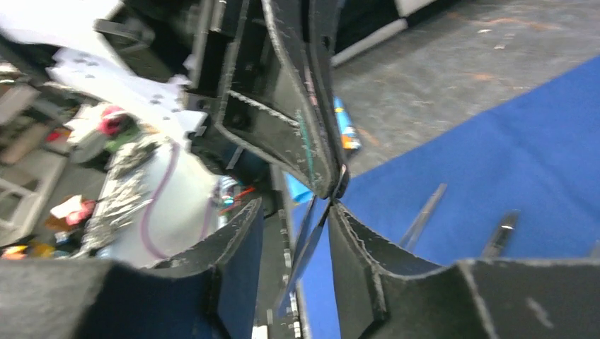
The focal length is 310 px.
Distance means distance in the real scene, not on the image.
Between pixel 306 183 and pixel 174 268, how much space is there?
0.282 feet

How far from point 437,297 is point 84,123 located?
58.29 inches

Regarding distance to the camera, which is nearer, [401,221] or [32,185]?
[401,221]

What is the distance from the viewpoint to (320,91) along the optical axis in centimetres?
14.9

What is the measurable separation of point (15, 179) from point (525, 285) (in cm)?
543.2

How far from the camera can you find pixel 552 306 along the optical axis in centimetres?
3.1

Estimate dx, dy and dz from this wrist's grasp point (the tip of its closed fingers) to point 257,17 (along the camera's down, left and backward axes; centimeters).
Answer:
(-9.5, 1.9, -0.5)

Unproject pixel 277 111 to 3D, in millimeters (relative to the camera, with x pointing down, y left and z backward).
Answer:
(-30, 11, -157)

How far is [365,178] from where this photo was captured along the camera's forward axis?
420mm

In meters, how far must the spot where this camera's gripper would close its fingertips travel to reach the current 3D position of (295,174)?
0.01

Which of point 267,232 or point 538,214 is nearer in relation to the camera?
point 538,214

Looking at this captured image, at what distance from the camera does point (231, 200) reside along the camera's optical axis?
543mm

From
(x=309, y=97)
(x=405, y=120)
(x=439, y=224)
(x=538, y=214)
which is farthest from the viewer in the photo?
(x=405, y=120)

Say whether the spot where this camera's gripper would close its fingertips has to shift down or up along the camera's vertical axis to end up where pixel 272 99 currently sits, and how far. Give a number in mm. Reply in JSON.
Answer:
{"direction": "up", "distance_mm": 55}

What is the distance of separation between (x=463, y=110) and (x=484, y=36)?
141mm

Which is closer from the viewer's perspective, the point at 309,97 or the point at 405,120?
the point at 309,97

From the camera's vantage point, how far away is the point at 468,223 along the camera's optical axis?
32.1cm

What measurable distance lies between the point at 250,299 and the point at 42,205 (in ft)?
16.69

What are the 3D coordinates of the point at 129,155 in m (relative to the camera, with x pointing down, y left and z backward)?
(-0.048, 0.517, -0.929)

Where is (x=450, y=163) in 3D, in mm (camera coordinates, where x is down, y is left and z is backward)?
(-9, -183, -367)

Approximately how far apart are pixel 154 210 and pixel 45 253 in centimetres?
278.4

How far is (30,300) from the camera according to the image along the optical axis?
0.104 ft

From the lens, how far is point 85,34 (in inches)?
11.79

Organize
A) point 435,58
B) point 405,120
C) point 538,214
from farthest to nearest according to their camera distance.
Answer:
point 435,58 → point 405,120 → point 538,214

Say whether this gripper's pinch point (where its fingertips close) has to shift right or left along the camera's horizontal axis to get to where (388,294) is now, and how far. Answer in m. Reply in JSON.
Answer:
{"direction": "right", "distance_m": 0.016}

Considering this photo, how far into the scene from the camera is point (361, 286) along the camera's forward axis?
7.0 centimetres

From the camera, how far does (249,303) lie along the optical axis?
0.10 m
